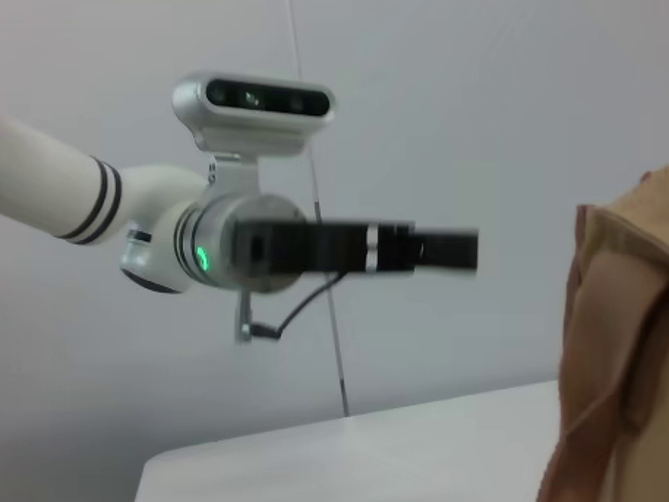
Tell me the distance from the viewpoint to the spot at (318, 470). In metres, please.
Its depth is about 0.752 metres.

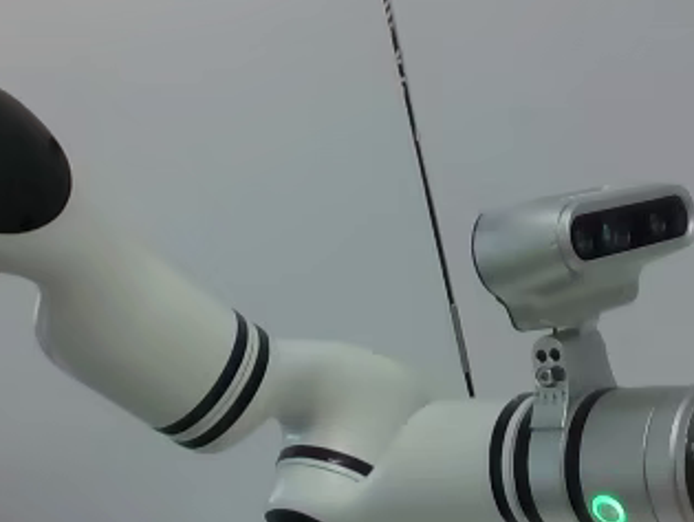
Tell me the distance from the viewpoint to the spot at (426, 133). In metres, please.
Its depth is about 0.873 metres.

